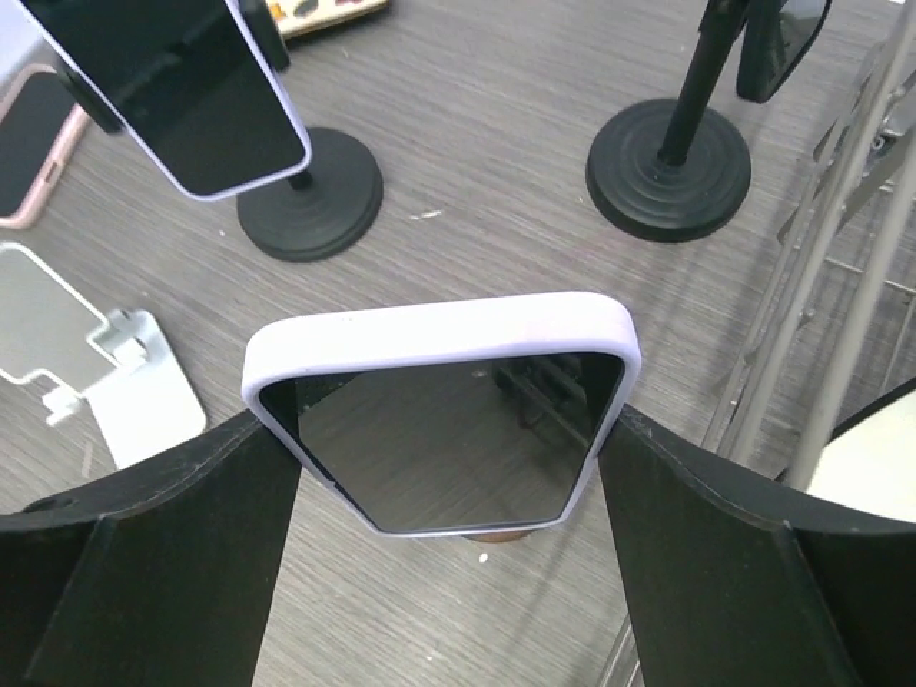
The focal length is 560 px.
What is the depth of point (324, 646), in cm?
32.9
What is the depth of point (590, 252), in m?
0.389
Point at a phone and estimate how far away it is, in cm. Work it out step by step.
Pixel: (445, 408)
Opposite edges: (278, 438), (622, 407)
Size in the image = √((622 − 278)² + (438 − 407)²) = 345 px
True size ≈ 7.3 cm
Distance from the camera = focal length × true size ÷ size in the image = 560 × 7.3 ÷ 345 = 11.8 cm
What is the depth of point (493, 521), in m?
0.201
